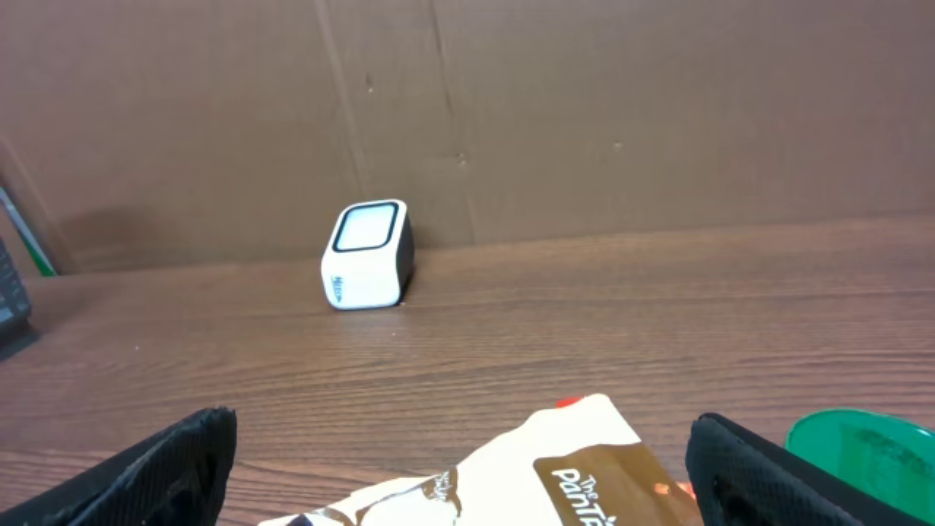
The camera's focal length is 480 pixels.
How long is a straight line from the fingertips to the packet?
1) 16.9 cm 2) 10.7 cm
1
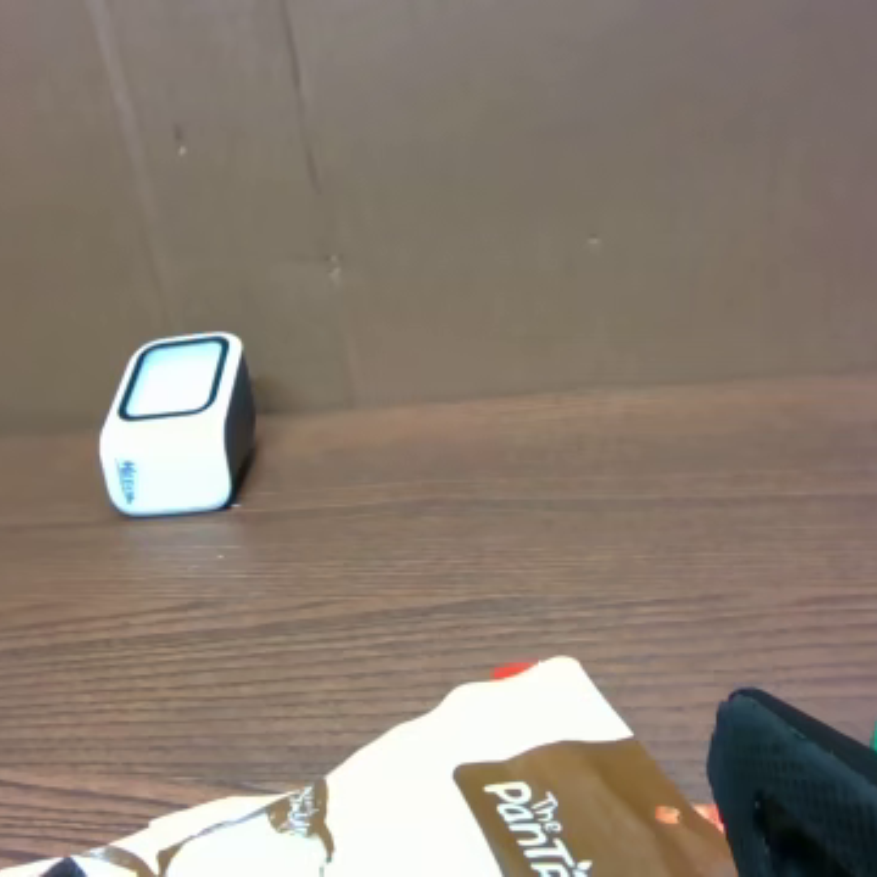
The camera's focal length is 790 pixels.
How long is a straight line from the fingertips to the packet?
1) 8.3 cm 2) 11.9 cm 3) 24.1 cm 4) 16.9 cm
4
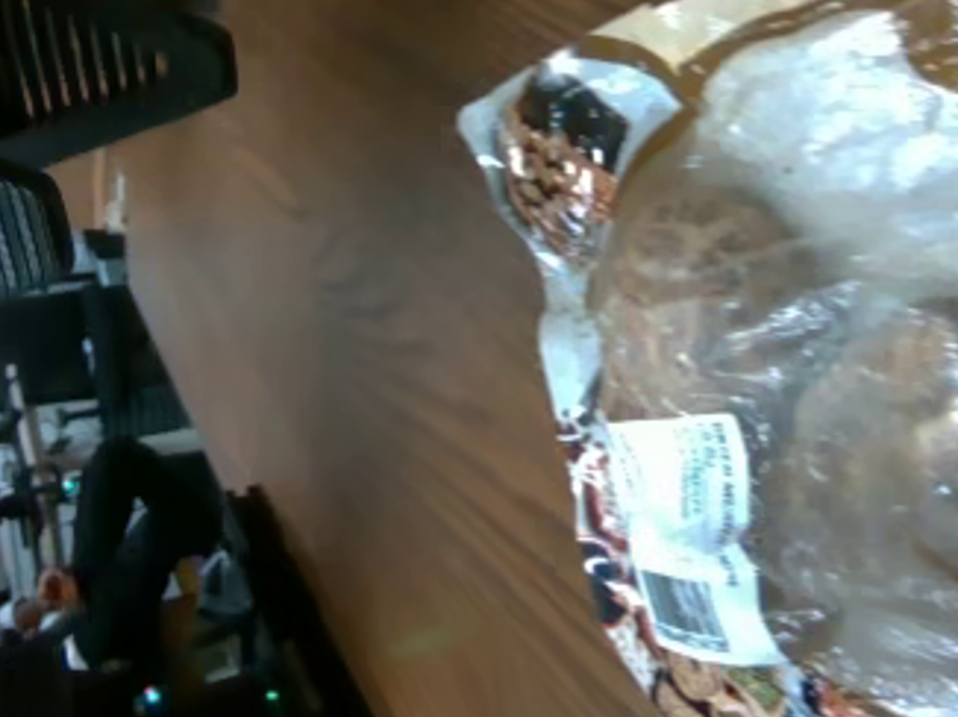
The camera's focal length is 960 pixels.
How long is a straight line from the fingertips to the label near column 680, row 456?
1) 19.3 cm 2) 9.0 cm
2
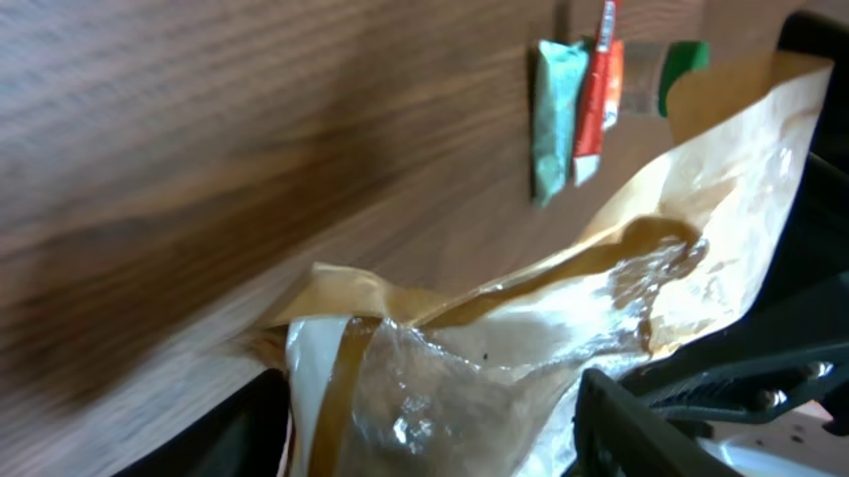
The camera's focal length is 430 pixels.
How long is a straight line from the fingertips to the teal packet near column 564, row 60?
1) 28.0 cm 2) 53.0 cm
1
